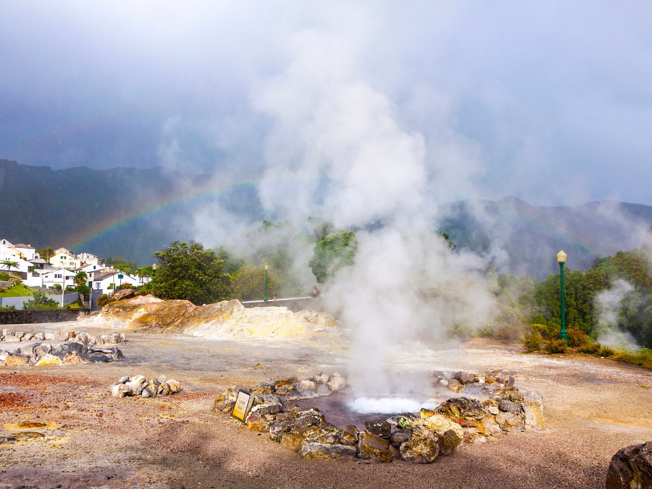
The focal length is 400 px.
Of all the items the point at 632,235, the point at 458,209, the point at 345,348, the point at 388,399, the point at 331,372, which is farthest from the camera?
the point at 632,235

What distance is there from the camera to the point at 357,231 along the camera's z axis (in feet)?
47.6

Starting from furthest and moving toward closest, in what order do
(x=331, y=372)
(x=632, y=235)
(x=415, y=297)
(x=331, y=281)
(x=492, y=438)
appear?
(x=632, y=235)
(x=331, y=281)
(x=415, y=297)
(x=331, y=372)
(x=492, y=438)

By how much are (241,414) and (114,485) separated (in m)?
2.90

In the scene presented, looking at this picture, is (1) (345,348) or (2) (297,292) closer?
(1) (345,348)

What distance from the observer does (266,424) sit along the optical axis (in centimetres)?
746

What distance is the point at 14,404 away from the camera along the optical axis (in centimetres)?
857

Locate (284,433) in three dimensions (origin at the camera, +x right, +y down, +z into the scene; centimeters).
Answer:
(-70, 322, 688)

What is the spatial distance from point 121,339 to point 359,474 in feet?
60.2

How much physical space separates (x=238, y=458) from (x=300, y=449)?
0.97 m

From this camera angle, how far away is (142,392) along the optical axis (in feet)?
31.6

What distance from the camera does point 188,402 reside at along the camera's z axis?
9240 mm

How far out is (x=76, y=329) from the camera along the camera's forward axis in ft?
84.0

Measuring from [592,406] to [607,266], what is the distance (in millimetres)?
19599

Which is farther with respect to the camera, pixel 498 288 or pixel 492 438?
pixel 498 288

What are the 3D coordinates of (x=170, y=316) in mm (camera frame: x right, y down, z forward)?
(-10323, 4829, 27243)

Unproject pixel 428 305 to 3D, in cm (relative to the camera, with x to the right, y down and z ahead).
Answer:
(446, 268, 1744)

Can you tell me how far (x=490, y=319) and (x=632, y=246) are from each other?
65.7 meters

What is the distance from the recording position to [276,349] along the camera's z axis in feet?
62.7

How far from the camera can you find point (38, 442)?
643cm

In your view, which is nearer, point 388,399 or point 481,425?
point 481,425

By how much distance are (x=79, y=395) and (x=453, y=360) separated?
1192cm

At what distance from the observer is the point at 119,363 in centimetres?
1477
